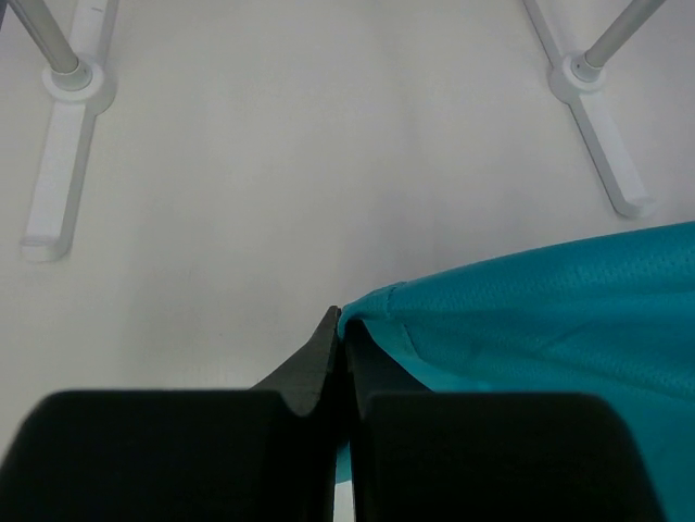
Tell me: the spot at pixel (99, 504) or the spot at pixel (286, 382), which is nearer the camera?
spot at pixel (99, 504)
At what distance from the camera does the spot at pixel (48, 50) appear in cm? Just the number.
38
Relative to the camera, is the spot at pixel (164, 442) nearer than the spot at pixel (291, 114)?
yes
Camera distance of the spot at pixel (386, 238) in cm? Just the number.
44
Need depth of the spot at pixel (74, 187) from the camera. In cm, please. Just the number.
40
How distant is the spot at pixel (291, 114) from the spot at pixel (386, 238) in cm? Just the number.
17
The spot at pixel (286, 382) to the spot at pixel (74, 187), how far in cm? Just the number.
42
